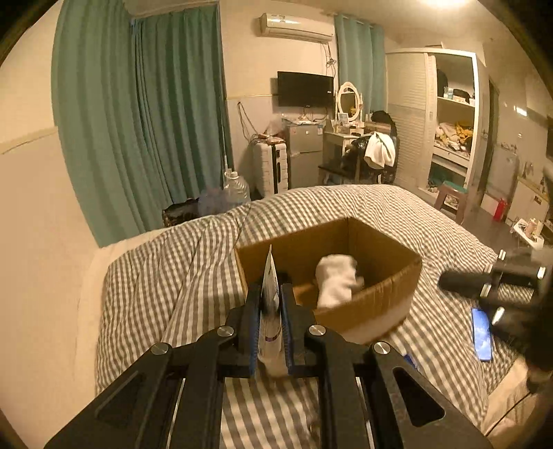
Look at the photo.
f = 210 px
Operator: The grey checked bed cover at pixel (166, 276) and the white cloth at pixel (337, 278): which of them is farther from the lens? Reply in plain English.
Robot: Of the grey checked bed cover at pixel (166, 276) and the white cloth at pixel (337, 278), the more remote from the camera is the grey checked bed cover.
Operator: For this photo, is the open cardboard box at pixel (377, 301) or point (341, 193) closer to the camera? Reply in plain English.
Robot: Of the open cardboard box at pixel (377, 301) and point (341, 193), the shallower in depth is the open cardboard box at pixel (377, 301).
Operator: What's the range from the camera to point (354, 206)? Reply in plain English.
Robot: Point (354, 206) appears at a camera distance of 28.2 inches.
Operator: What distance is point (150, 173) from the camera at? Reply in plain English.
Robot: The camera is separated from point (150, 173) by 75.4 inches.
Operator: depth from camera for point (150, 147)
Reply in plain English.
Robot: The depth of point (150, 147) is 73.8 inches.
